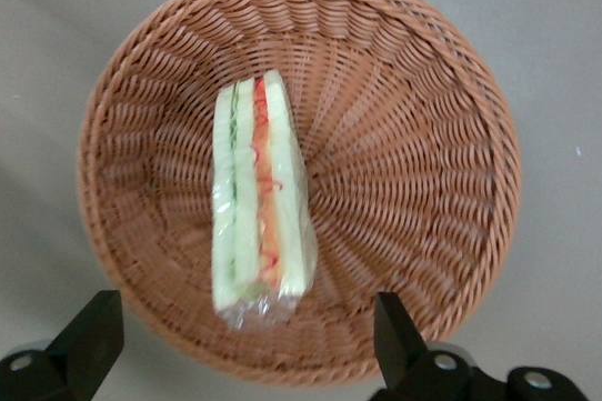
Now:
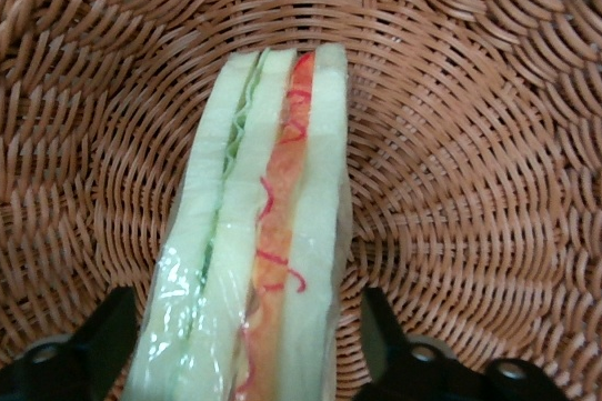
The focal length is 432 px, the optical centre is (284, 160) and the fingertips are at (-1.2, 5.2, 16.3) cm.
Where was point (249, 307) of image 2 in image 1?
[258, 203]
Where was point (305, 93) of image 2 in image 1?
[263, 100]
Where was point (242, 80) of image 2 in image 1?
[229, 101]
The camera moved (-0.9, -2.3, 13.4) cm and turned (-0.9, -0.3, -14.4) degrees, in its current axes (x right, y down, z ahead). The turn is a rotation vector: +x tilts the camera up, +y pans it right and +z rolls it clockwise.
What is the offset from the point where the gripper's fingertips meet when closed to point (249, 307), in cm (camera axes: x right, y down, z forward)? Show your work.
Same point in image 1: (258, 203)
Lens distortion: small
Corrected for the turn = (258, 203) rotated by (0.9, 0.3, 14.4) degrees = (251, 189)
Disparity in y = 189 - 307 = -118 px
Pixels from centre = 189 - 160 = 29 px
Depth = (focal length * move down - pixels from centre * move ahead) / disparity = (432 * (-2.3) - 29 * 13.4) / (-118) = (-993.6 - 388.6) / (-118) = -1382.2 / (-118) = 11.7 cm
Right of the camera = (x - centre x) * depth / focal length = (249 - 284) * 11.7 / 432 = -0.9 cm
Down from the camera = (y - centre y) * depth / focal length = (307 - 160) * 11.7 / 432 = 4.0 cm
Offset = (right, down, depth) - fingertips = (-0.9, 4.0, 11.7) - (-1.2, 5.2, 16.3) = (0.3, -1.2, -4.6) cm
Between the fingers? no
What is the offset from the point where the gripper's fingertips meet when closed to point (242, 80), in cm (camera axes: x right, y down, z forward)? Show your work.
Same point in image 1: (229, 101)
Lens distortion: small
Corrected for the turn = (229, 101) rotated by (0.9, 0.3, 14.4) degrees = (248, 83)
Disparity in x = 248 - 242 = 6 px, too small to triangulate
Depth by eye ~ 15.6 cm
Right of the camera = (x - centre x) * depth / focal length = (242 - 284) * 15.6 / 432 = -1.5 cm
Down from the camera = (y - centre y) * depth / focal length = (80 - 160) * 15.6 / 432 = -2.9 cm
Offset = (right, down, depth) - fingertips = (-1.5, -2.9, 15.6) - (-1.2, 5.2, 16.3) = (-0.3, -8.1, -0.7) cm
Between the fingers? no
